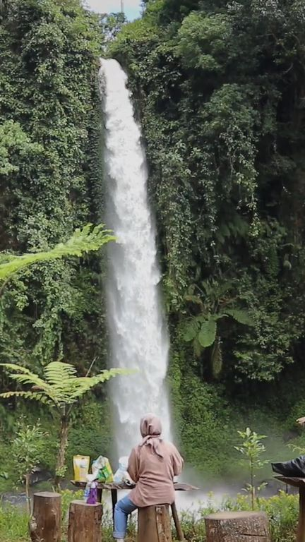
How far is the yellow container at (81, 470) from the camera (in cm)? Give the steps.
Edges: (81, 455), (80, 482)
True span ≈ 23.8 cm
Span in the image = √((81 − 80)² + (482 − 455)²) = 27 px
Focal length ≈ 600 px
Depth = focal length × true span ÷ span in the image = 600 × 23.8 ÷ 27 = 528.9 cm
